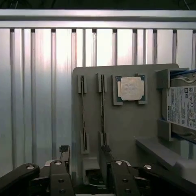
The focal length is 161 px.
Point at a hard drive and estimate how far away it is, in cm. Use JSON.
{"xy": [185, 110], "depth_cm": 23.7}
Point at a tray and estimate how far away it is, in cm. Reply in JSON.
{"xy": [126, 127], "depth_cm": 30.9}
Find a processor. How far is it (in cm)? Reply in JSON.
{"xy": [130, 87], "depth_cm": 29.4}
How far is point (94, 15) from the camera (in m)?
0.308
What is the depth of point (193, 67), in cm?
31.9
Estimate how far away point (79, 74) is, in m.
0.285
